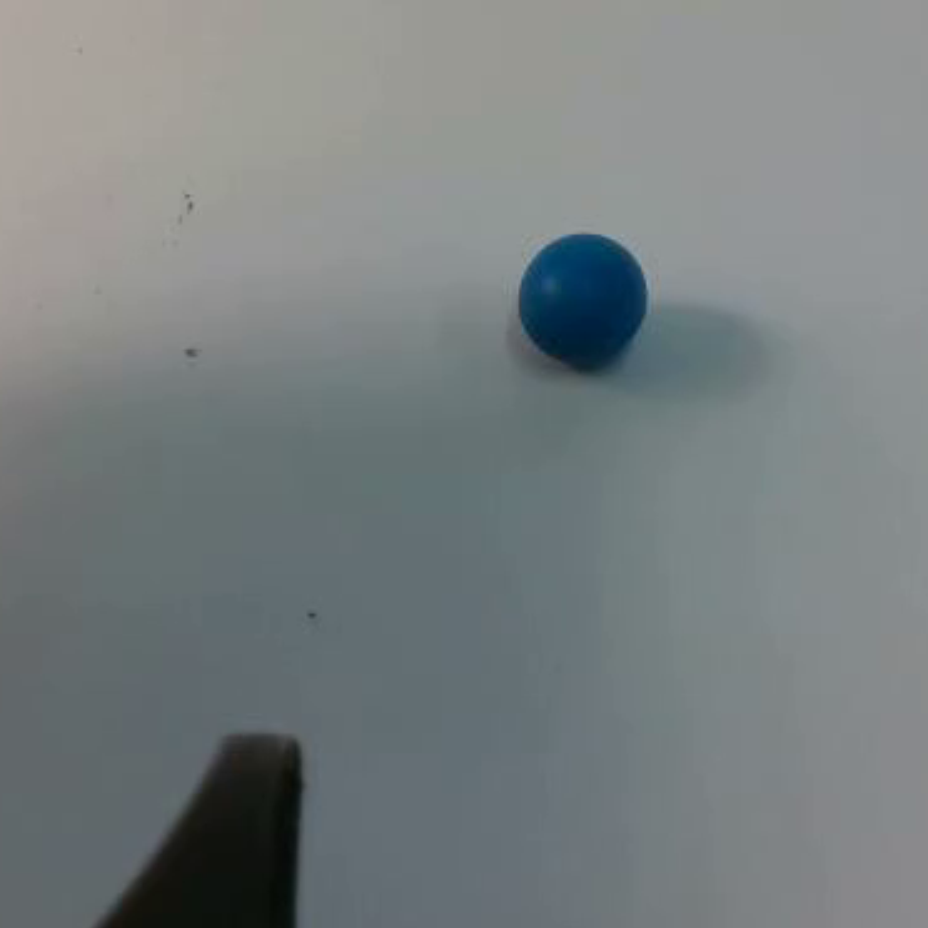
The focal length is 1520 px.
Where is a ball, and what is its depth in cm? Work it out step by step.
Location: (582, 298)
Endpoints: (582, 235), (582, 372)
Apparent span = 372 − 235 = 137 px
Actual span ≈ 4.7 cm
Distance from the camera = focal length × actual span / apparent span = 1520 × 4.7 / 137 = 52.1 cm
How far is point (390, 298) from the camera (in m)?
0.552
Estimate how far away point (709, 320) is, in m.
0.535
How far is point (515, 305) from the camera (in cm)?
54.6
